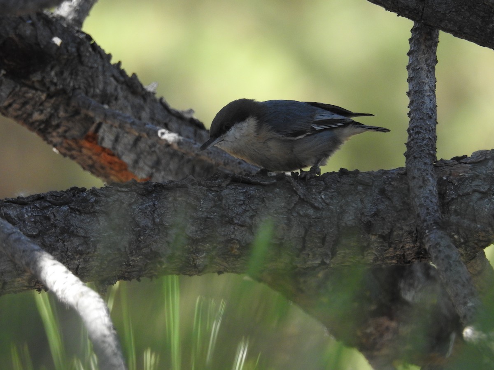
Question: How much is the width of the bird @ [284, 132]?
Answer: approx. 0.041m

Question: How long is the bird @ [284, 132] from one end to the other?
Answer: approx. 0.103m

